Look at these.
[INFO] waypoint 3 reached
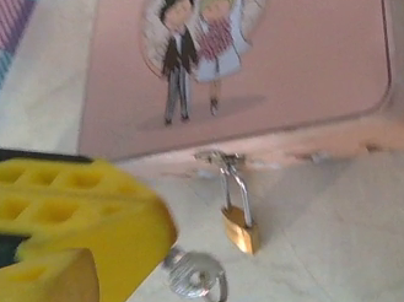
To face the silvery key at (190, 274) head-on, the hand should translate 0.019 m left and 0.043 m down.
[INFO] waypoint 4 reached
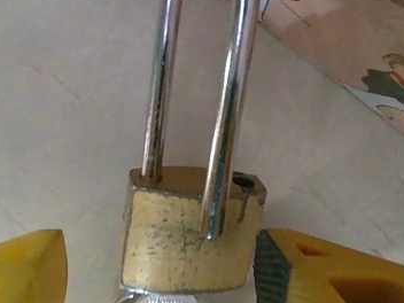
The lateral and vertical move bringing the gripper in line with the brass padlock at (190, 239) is 0.006 m right and 0.003 m up.
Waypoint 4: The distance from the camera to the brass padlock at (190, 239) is 0.093 m.
